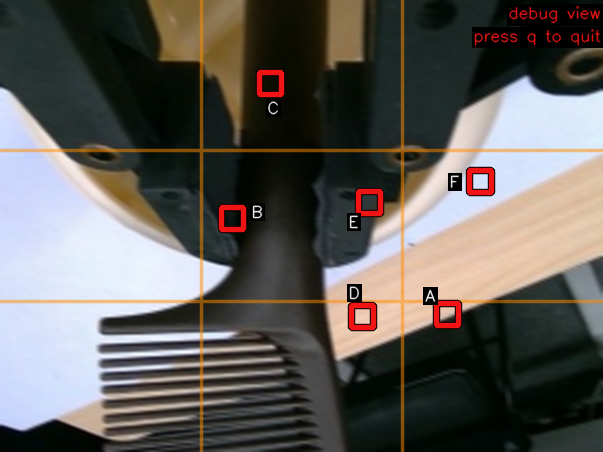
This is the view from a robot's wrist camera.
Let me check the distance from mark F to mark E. I get 6.3 inches.
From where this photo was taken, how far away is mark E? That's 3.3 inches.
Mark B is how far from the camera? About 3.9 inches from the camera.
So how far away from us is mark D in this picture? 13.0 inches.
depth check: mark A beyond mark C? yep
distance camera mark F Depth: 8.8 inches.
